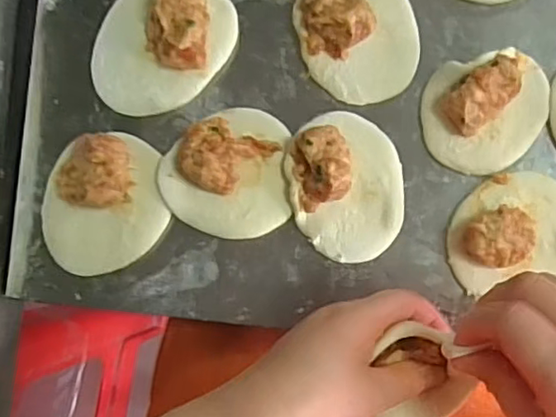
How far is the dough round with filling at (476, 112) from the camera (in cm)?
40.7
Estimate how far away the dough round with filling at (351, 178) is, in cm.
40.2
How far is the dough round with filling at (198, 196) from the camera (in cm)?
40.0
